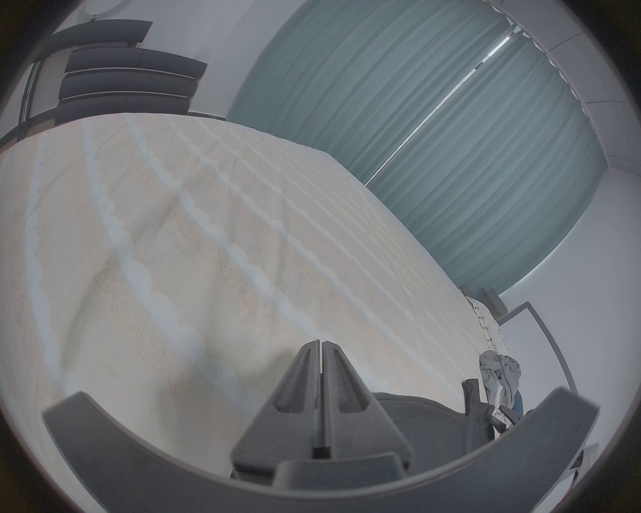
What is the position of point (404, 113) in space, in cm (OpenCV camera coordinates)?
(62.4, -105.1, 97.6)

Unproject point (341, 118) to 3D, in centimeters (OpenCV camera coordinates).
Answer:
(17.3, -109.3, 115.1)

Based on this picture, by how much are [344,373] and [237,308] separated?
9.1 centimetres

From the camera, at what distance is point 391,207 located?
133.1 centimetres

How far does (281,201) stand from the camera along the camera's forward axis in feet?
0.862

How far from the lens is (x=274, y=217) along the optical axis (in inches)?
8.72

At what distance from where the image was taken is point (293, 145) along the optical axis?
60.4 centimetres

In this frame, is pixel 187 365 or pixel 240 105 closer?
pixel 187 365

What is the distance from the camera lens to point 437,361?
0.817ft

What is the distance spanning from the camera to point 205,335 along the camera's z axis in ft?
0.309

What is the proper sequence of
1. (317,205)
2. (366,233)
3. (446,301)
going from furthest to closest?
1. (446,301)
2. (366,233)
3. (317,205)

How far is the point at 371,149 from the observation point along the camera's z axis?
3.900 feet

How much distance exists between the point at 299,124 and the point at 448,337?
171.8cm

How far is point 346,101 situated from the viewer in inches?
42.31

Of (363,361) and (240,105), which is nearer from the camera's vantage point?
(363,361)

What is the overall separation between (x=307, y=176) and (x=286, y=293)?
1.178 ft

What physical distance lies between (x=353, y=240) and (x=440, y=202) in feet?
4.205

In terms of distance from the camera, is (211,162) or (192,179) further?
(211,162)

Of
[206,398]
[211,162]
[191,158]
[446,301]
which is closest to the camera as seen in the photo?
[206,398]

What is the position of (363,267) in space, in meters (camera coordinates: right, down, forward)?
(0.073, 0.019, 0.286)

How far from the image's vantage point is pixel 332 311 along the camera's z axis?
0.180m

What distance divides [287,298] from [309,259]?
0.225 feet

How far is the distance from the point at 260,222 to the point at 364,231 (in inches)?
10.74
